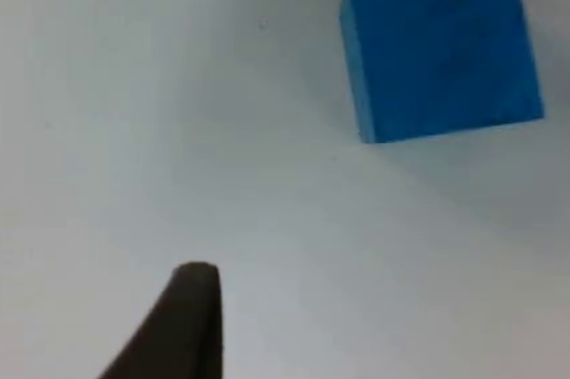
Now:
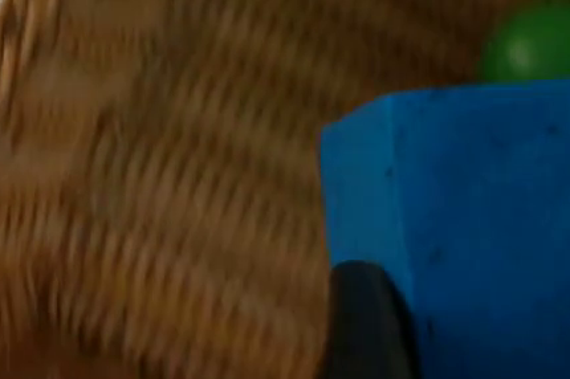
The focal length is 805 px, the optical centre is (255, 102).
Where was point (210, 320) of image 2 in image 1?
out of view
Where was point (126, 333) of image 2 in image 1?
out of view
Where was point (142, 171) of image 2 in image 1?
out of view
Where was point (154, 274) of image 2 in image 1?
out of view
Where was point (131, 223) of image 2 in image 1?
out of view
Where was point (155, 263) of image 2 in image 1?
out of view
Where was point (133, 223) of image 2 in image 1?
out of view
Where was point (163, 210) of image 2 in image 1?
out of view
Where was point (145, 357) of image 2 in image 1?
out of view
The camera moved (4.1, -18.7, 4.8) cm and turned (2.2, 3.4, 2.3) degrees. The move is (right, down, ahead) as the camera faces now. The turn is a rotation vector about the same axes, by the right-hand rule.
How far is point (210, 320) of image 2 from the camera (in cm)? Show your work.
In image 1: out of view, so can't triangulate
Depth by eye ≈ 23.5 cm
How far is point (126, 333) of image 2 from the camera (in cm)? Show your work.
In image 1: out of view, so can't triangulate
Depth by eye ≈ 23.5 cm
